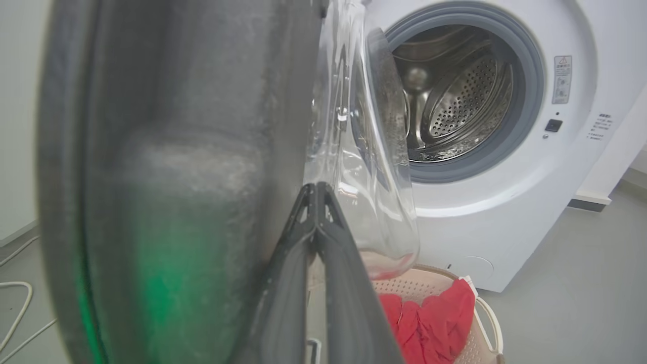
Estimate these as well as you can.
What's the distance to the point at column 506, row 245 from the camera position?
Approximately 57.3cm

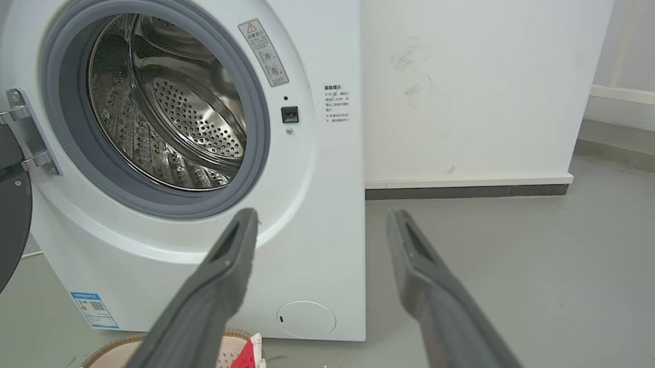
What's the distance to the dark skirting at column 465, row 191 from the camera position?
Approximately 112.3cm

